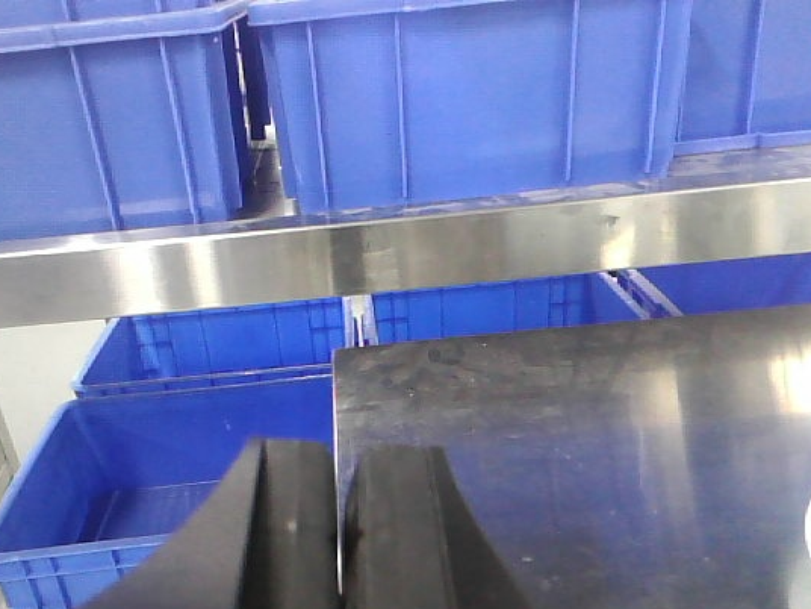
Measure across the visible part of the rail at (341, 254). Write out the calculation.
Real size ≈ 5.6 cm
Endpoints: (338, 223), (345, 294)
Apparent size = √((345 - 338)² + (294 - 223)²) = 71 px
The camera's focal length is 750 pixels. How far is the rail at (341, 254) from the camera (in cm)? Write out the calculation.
Distance from the camera = focal length × real size / apparent size = 750 × 5.6 / 71 = 59.2 cm
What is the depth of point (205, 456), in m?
1.155
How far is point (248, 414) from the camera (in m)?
1.126
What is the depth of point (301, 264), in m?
0.573
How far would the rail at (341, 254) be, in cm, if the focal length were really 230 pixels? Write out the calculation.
Distance from the camera = focal length × real size / apparent size = 230 × 5.6 / 71 = 18.1 cm
